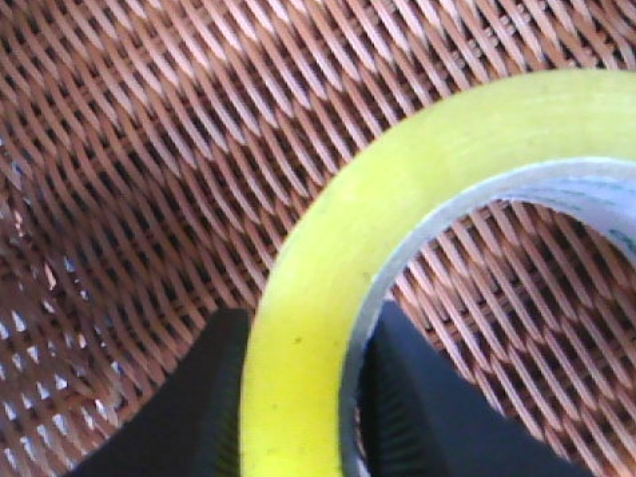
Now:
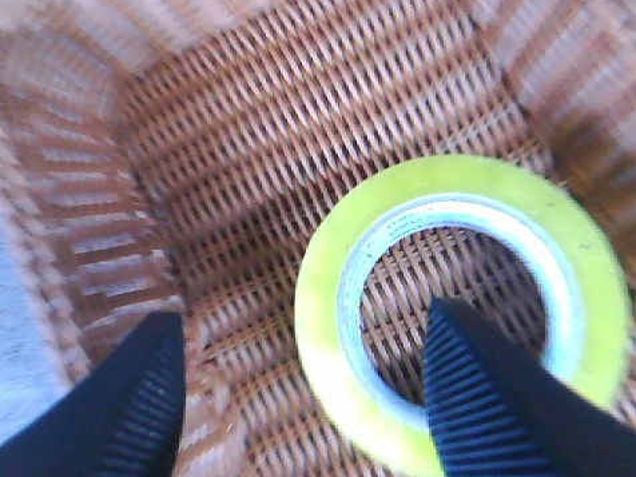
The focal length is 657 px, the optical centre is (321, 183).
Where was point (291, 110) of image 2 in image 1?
[211, 22]
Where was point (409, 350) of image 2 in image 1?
hidden
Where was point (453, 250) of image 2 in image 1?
[487, 225]
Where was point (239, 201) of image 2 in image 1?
[149, 175]
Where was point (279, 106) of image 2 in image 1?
[191, 18]
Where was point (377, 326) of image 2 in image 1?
hidden
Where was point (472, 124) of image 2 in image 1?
[503, 19]
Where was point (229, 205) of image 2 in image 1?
[134, 183]
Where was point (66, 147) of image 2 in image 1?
out of view
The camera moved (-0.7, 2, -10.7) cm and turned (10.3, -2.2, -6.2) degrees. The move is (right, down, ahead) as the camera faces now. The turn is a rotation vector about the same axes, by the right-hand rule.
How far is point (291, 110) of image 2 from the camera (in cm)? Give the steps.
Match in image 1: (211, 22)
Lens distortion: small
Without the rotation = (211, 22) rotated by (-10.3, 2.2, 6.2) degrees = (251, 134)
Shift in x = 251 − 291 = -40 px
Pixels from centre = 251 − 321 = -70 px
Depth = (focal length × move right − pixels from centre × move ahead) / shift = (657 × (-0.7) − (-70) × (-10.7)) / (-40) = (-459.9 − 749) / (-40) = -1208.9 / (-40) = 30.2 cm
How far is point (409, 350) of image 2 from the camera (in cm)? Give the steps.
Match in image 1: hidden, so can't triangulate
Depth ≈ 27.7 cm
